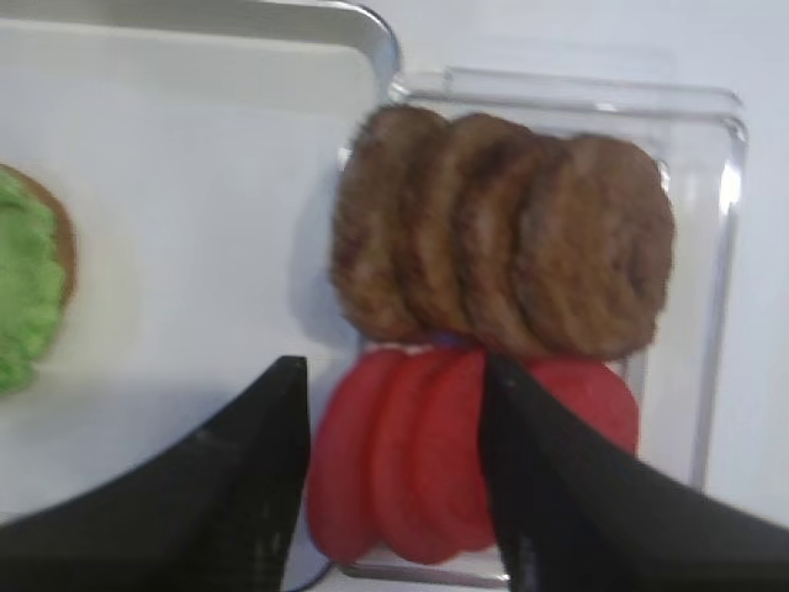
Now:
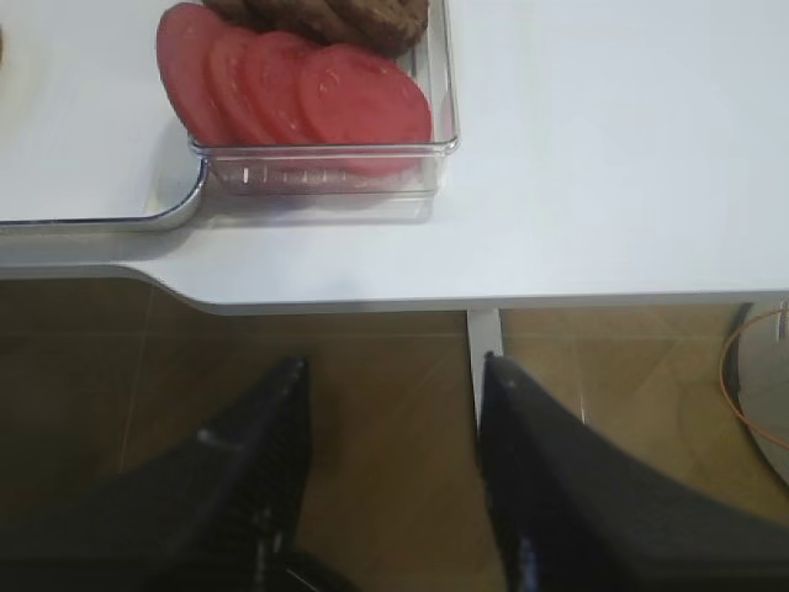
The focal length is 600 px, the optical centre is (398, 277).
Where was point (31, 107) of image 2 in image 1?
[122, 362]
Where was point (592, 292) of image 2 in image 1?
out of view
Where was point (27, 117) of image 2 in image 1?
[119, 378]
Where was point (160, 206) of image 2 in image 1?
hidden
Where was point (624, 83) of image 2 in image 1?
out of view
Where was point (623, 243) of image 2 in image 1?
out of view
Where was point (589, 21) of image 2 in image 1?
out of view
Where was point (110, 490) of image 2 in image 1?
on the gripper
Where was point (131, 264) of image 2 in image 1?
out of view
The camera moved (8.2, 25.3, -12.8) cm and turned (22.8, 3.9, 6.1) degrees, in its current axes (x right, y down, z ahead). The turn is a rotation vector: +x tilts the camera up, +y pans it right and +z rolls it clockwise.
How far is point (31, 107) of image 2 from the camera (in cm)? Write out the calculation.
Same point in image 1: (122, 362)
Lens distortion: small
Corrected for the turn = (122, 362) rotated by (-22.8, -3.9, -6.1) degrees = (45, 685)
Disparity in y = 685 - 107 = 578 px
Pixels from centre = 685 - 277 = 408 px
Depth = (focal length * move down - pixels from centre * move ahead) / disparity = (600 * 25.3 - 408 * (-12.8)) / 578 = (15180 - (-5222.4)) / 578 = 20402.4 / 578 = 35.3 cm
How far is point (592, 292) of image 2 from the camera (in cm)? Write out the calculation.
Same point in image 1: out of view, so can't triangulate
Depth by eye: about 31.8 cm
